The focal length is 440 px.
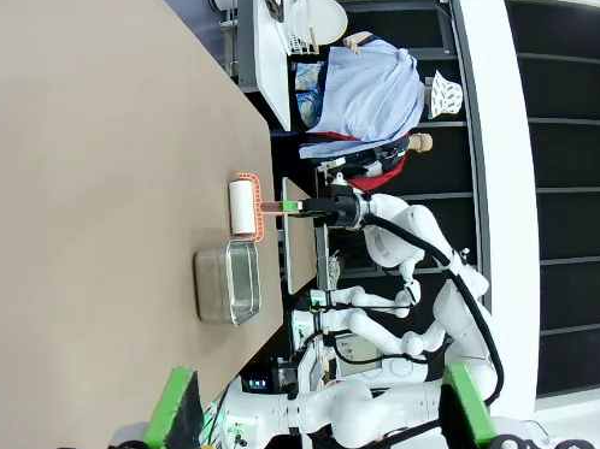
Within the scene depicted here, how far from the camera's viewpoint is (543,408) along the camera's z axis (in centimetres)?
415.6

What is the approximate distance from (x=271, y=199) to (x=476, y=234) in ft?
13.163

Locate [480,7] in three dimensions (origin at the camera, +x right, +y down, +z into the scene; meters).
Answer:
(2.002, -2.491, 4.259)

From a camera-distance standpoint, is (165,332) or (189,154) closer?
(165,332)

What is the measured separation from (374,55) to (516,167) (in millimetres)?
2904

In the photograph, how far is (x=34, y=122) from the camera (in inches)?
11.80

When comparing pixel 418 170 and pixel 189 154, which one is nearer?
pixel 189 154

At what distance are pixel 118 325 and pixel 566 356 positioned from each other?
5.182m

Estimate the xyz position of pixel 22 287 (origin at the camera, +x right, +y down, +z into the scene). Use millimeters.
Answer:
(-205, 43, 276)

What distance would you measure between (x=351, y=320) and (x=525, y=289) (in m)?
3.165

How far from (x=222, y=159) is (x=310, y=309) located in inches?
66.02

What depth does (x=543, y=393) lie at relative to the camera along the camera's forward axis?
425.5cm

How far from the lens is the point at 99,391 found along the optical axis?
35.1cm

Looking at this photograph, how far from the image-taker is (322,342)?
2761 mm

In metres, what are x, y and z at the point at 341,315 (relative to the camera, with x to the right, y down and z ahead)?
(0.206, 0.454, 2.134)

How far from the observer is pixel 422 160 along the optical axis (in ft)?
15.574

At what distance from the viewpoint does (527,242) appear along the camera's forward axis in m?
4.259

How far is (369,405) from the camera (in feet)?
3.282

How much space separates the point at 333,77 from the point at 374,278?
3154mm

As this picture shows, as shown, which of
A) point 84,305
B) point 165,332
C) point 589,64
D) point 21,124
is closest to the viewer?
point 21,124

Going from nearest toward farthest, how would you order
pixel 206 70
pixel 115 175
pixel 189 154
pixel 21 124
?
pixel 21 124, pixel 115 175, pixel 189 154, pixel 206 70

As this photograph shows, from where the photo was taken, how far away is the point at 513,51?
13.850 feet
